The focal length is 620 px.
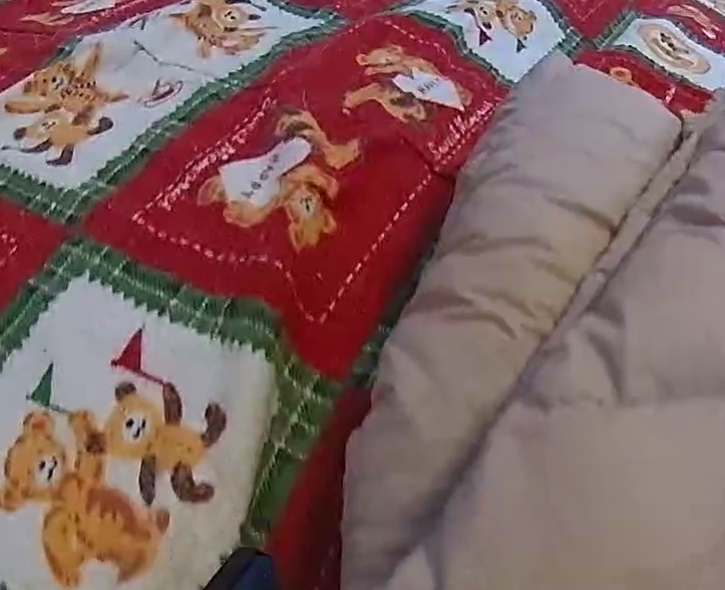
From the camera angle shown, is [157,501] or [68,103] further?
[68,103]

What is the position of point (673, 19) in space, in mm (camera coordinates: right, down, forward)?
(191, -192, 346)

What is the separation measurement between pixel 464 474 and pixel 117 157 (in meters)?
0.145

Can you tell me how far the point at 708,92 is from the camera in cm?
28.3

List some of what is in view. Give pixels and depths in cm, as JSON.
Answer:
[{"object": "large beige quilted puffer coat", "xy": [680, 387], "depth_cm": 8.2}]

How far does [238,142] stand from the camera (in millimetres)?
182

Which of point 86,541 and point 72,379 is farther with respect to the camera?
point 72,379

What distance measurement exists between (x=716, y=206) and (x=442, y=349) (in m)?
0.057

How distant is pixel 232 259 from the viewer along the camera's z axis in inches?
5.92

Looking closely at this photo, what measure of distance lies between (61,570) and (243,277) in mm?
77

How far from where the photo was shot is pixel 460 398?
0.100 meters

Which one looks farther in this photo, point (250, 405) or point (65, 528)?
point (250, 405)

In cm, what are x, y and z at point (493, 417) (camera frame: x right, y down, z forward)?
(2.1, 2.0, 9.6)

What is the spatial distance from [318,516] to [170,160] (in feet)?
0.368

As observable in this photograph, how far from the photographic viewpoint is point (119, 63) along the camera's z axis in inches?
8.29

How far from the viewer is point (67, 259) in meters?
0.147

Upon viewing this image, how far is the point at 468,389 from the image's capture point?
0.100m

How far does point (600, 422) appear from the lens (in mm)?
80
